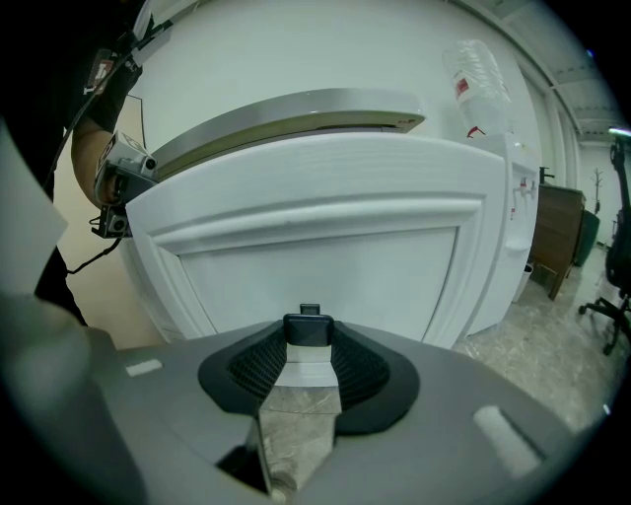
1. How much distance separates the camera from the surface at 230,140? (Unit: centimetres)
The camera is 22.3 cm from the surface at 230,140.
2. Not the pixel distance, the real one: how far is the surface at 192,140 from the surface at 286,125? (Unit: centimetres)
Close to 18.5 cm.
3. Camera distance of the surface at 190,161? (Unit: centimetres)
24.3 cm from the camera.
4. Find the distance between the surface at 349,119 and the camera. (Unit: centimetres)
It's 21.0 cm away.
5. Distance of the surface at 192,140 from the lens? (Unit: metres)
Estimated at 0.204 m.
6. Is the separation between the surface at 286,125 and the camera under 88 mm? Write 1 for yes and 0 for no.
0
